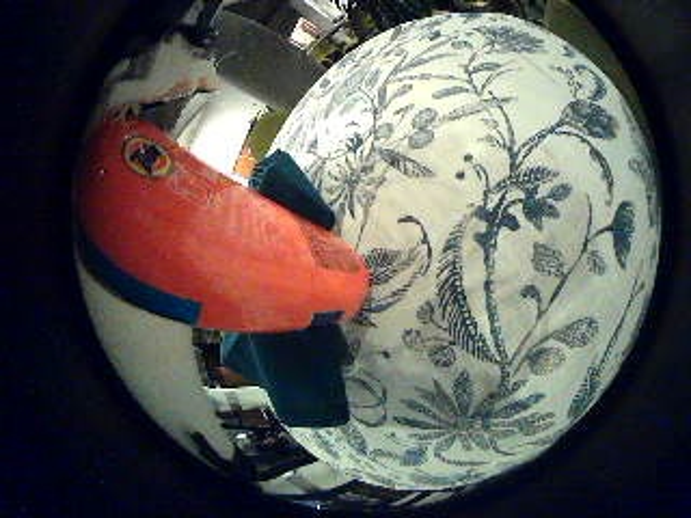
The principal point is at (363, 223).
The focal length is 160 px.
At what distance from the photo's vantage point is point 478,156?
8.5 cm

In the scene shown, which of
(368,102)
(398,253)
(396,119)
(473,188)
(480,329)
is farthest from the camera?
(368,102)

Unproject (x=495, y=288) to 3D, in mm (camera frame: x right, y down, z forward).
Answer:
(65, 37, 65)

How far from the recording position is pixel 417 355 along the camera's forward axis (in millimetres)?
78

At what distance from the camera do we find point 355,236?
0.135m

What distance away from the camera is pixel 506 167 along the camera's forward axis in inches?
2.87

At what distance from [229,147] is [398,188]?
563.0cm

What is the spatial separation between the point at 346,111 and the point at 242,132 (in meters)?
5.502

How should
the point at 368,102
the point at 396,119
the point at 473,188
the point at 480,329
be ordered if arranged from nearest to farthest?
1. the point at 480,329
2. the point at 473,188
3. the point at 396,119
4. the point at 368,102

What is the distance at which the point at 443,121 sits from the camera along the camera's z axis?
105 mm

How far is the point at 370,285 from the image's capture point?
114 mm

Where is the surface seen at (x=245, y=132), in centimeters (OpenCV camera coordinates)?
(-360.7, -243.9, 368.8)

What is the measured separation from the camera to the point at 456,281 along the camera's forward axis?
0.079 meters

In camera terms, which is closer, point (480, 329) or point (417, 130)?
point (480, 329)

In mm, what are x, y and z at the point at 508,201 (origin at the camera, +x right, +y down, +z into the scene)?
(76, -8, 70)

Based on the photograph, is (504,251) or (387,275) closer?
(504,251)

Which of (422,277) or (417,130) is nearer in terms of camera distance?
(422,277)

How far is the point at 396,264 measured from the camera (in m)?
0.105

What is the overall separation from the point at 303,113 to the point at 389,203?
37.8 centimetres

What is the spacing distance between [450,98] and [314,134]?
220 mm

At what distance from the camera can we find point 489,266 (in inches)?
2.75

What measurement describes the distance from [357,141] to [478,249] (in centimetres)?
15.1

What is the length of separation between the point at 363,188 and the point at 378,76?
0.558ft
